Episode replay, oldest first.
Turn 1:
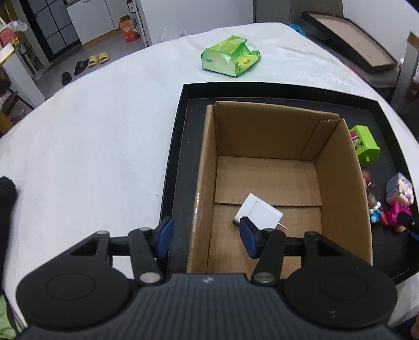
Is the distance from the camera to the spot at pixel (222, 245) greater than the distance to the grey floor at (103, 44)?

No

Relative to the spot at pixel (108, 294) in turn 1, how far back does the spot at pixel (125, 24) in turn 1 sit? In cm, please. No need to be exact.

About 133 cm

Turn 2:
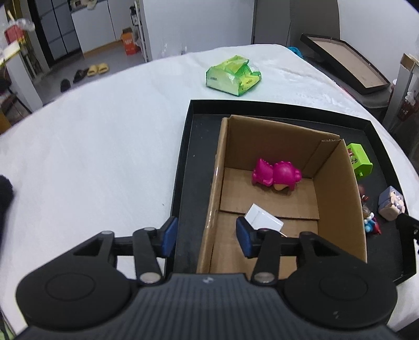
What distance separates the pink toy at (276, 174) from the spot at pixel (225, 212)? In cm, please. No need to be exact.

About 8 cm

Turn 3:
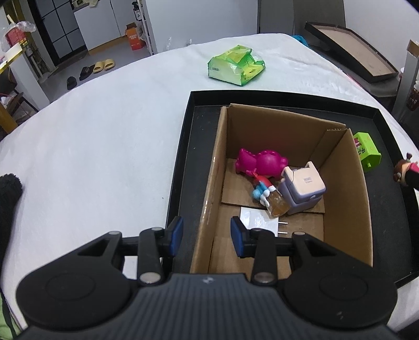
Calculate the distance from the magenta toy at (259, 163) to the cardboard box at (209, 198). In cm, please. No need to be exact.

About 11 cm

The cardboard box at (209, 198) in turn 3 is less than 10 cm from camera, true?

No

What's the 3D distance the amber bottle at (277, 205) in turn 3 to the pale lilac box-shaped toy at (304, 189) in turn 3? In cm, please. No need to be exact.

About 3 cm

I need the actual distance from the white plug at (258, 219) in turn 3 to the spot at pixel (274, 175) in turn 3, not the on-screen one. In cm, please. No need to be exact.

About 6 cm

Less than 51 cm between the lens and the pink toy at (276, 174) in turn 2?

Yes

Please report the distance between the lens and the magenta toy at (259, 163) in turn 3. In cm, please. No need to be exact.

About 23 cm

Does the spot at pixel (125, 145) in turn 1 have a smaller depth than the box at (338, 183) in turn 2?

No

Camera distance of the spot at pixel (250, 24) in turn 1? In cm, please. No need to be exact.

About 53 cm

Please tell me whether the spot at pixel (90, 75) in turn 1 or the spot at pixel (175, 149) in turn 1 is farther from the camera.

The spot at pixel (90, 75) in turn 1

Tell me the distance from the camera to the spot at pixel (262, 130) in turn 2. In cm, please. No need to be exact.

About 22 cm

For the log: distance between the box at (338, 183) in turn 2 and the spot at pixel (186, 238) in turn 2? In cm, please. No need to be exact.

About 20 cm

